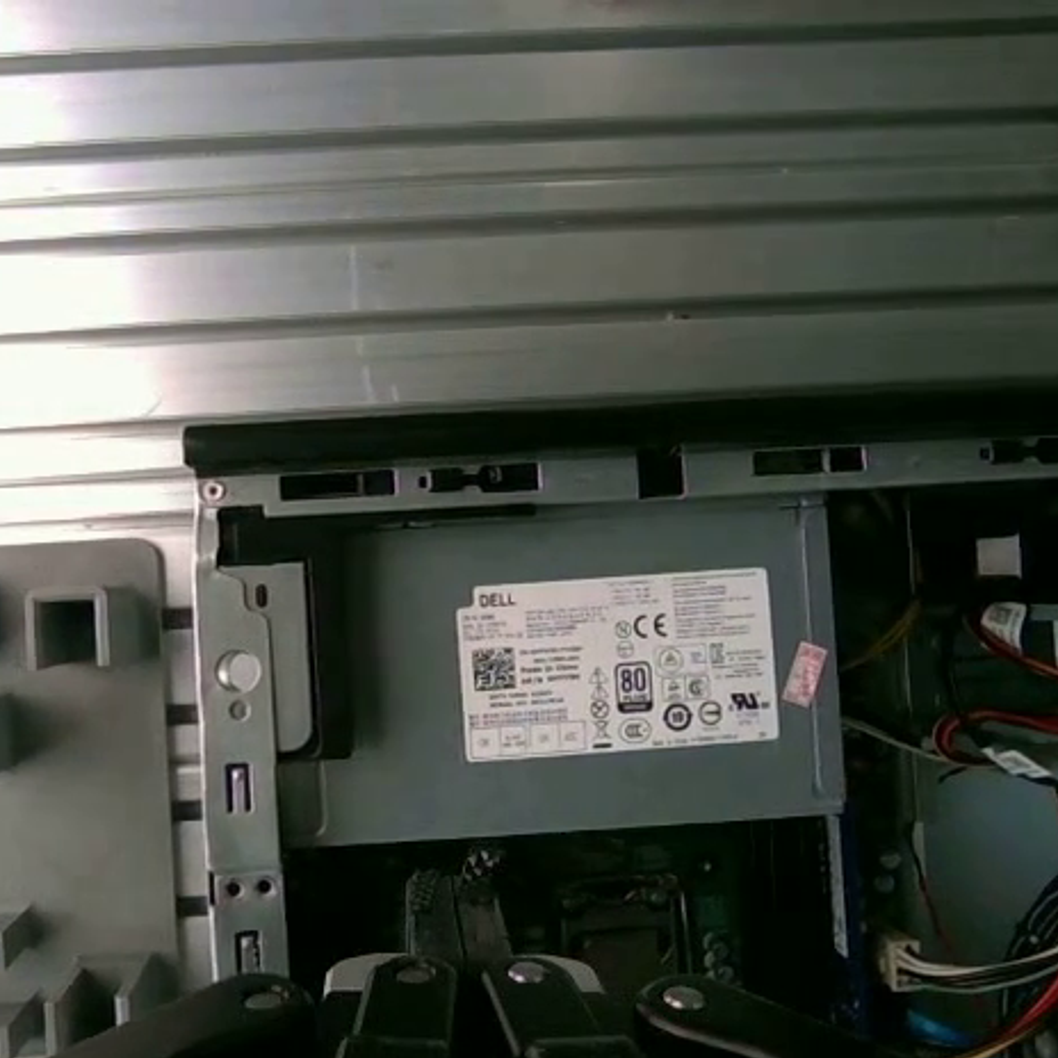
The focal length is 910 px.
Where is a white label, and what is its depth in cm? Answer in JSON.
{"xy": [605, 662], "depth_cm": 22.1}
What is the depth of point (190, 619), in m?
0.376
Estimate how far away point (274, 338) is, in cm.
37.9
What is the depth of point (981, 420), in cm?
21.3
